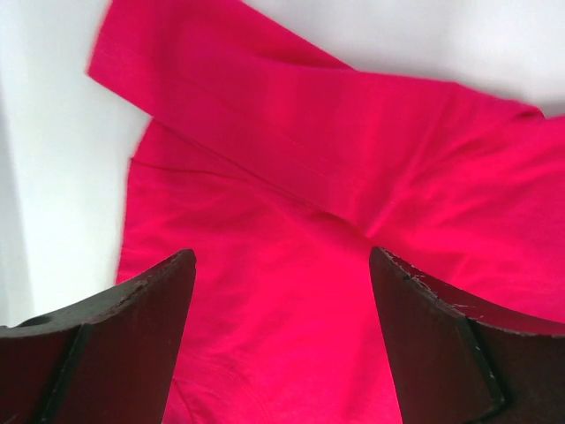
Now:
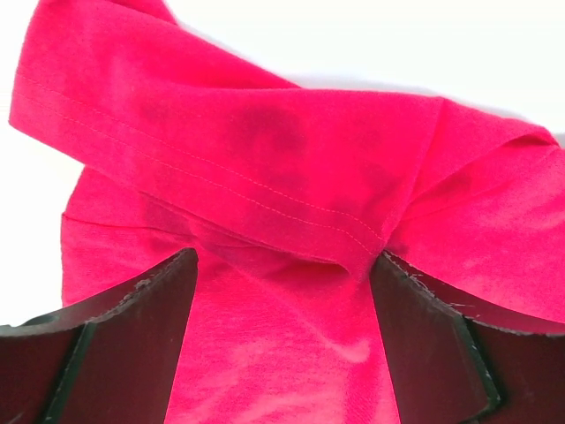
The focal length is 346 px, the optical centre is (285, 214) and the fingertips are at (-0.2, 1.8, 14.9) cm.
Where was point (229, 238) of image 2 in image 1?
[270, 187]
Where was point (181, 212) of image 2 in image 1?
[231, 163]
